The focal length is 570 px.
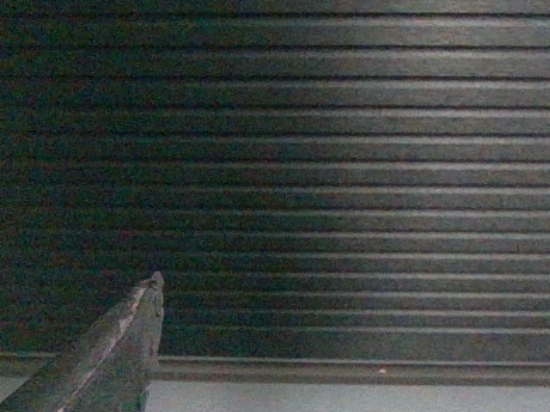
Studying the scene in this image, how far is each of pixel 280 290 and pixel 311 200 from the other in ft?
0.325

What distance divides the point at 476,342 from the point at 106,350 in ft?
1.598

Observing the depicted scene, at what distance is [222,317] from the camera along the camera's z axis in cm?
53.0

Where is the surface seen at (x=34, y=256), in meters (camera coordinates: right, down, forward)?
(-0.204, 0.042, 0.511)

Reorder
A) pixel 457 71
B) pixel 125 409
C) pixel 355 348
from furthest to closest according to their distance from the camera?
1. pixel 355 348
2. pixel 457 71
3. pixel 125 409

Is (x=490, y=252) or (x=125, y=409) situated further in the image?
(x=490, y=252)

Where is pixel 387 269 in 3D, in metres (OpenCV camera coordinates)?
(0.097, 0.054, 0.482)

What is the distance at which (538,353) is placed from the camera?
1.672 feet

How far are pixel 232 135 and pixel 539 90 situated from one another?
0.736ft

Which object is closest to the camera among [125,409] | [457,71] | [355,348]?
[125,409]

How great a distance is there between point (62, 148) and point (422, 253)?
11.76 inches

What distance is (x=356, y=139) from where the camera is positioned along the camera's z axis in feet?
1.360

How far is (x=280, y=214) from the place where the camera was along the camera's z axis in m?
0.462

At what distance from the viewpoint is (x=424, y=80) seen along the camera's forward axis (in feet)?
1.257

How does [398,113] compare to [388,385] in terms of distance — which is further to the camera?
[388,385]

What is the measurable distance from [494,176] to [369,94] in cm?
12.0

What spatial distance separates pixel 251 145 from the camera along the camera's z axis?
42.8 cm

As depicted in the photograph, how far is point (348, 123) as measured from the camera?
16.03 inches

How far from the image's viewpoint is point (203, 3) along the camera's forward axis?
37.2cm

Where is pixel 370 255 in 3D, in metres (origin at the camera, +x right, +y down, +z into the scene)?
(0.081, 0.041, 0.475)

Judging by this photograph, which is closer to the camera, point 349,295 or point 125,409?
point 125,409

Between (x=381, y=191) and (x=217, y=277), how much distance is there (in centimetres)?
16.5

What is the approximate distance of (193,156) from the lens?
1.441ft
